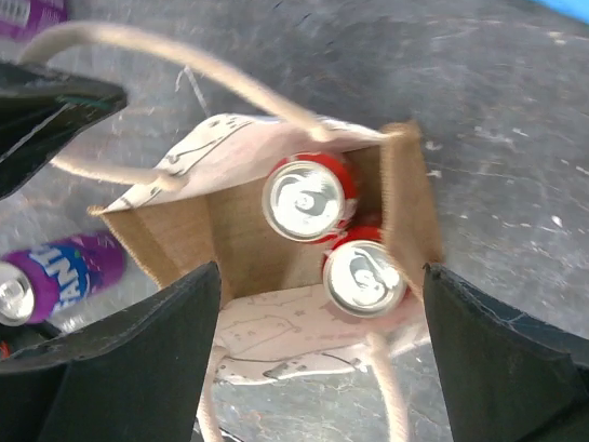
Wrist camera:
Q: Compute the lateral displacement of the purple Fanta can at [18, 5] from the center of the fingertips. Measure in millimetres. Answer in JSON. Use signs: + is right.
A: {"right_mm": -256}
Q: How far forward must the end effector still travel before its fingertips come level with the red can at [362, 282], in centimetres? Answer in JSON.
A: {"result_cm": 7.0}
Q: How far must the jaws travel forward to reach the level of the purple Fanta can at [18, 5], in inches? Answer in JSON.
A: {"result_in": 11.4}
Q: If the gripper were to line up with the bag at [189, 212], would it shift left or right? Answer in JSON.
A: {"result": "left"}
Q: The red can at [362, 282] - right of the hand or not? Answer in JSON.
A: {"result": true}
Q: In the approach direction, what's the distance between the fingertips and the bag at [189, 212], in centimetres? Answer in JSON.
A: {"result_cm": 15.2}
